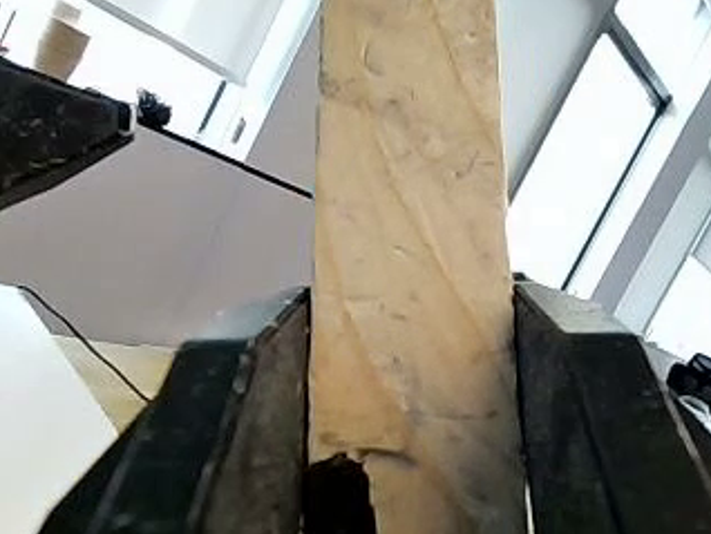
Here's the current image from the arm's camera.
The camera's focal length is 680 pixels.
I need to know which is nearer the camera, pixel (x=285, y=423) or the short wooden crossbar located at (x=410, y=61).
pixel (x=285, y=423)

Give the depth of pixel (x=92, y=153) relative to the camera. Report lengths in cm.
11.3 cm

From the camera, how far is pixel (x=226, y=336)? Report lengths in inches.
2.9 in

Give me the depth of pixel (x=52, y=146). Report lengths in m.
0.115 m

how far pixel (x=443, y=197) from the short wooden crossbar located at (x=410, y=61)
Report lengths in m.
0.023 m

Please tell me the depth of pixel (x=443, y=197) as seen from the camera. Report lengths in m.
0.094 m

